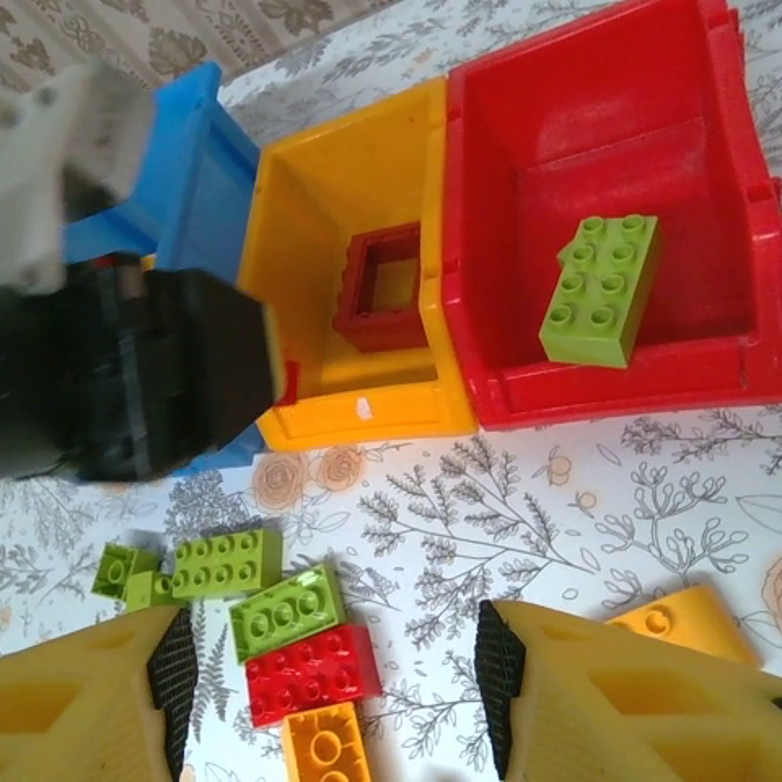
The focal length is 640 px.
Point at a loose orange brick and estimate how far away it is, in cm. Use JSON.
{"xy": [328, 750], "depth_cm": 27.7}
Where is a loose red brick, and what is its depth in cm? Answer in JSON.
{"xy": [311, 673], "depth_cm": 29.9}
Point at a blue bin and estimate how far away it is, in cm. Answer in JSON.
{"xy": [193, 163], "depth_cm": 36.2}
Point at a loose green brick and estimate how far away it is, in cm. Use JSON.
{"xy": [287, 611], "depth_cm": 33.0}
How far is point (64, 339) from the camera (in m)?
0.18
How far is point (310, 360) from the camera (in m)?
0.38
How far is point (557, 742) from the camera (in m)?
0.06
